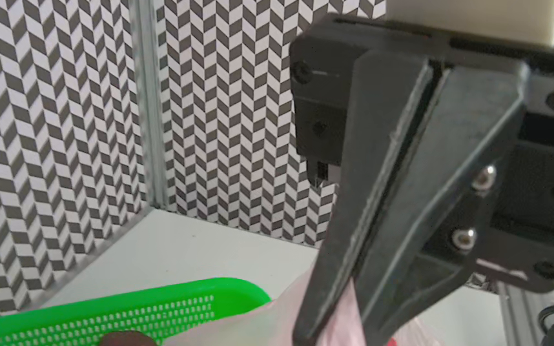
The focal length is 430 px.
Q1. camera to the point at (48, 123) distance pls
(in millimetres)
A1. 676 millimetres

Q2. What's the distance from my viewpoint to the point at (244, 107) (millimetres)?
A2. 845 millimetres

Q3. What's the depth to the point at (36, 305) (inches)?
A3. 27.2 inches

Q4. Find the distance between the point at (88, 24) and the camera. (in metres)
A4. 0.724 metres

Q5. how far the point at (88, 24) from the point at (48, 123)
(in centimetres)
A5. 16.4 centimetres

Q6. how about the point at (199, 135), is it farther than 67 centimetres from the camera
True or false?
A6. True

